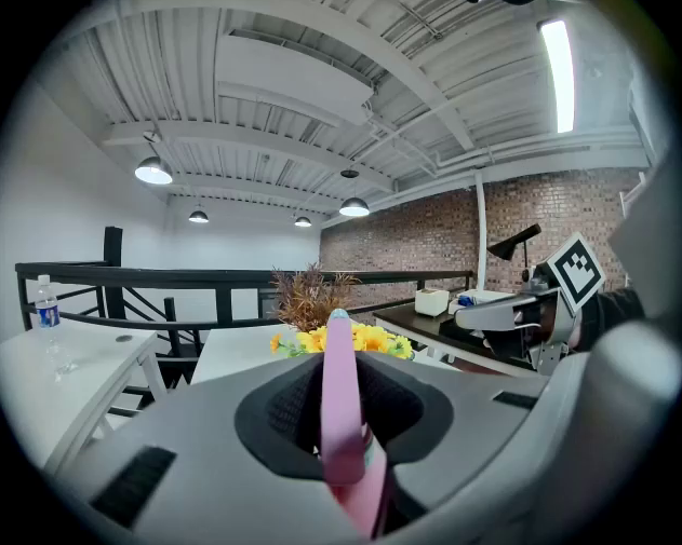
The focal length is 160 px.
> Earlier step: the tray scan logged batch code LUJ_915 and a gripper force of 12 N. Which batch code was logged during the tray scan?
The batch code logged was LUJ_915.
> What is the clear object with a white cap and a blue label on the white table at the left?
It is a plastic bottle.
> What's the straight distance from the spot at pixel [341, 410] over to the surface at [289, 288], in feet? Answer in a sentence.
I get 1.1ft.
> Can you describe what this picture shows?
A wide-angle view from a gripper holding a pink object shows a room with white tables, yellow flowers, a black railing, a brick wall and a white beamed ceiling.
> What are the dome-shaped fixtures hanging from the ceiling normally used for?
They are used to light up the room.
